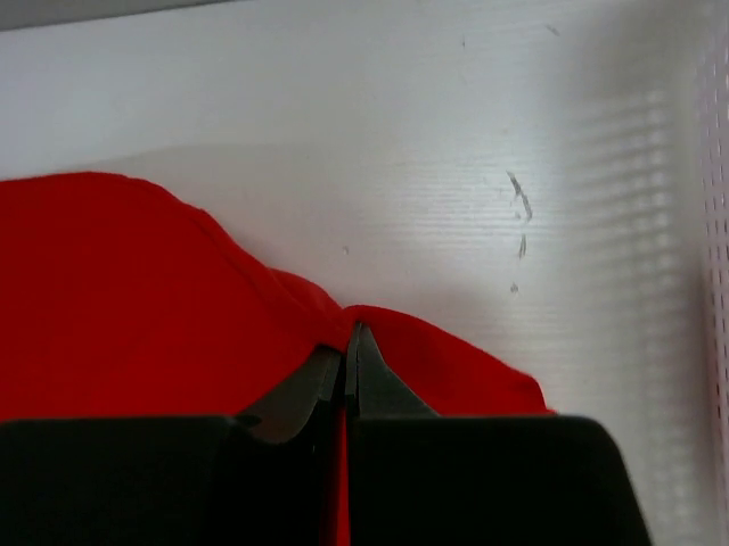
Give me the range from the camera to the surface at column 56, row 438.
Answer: 0.033 m.
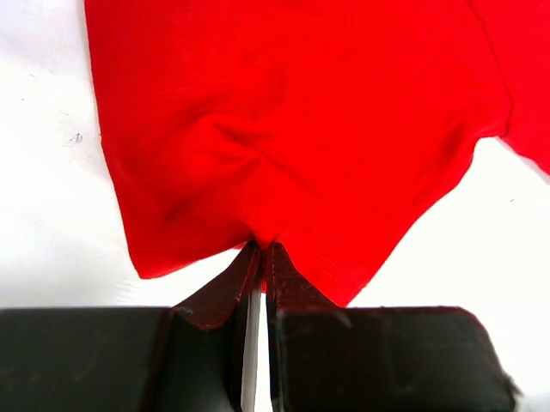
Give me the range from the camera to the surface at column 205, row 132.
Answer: 0.138 m.
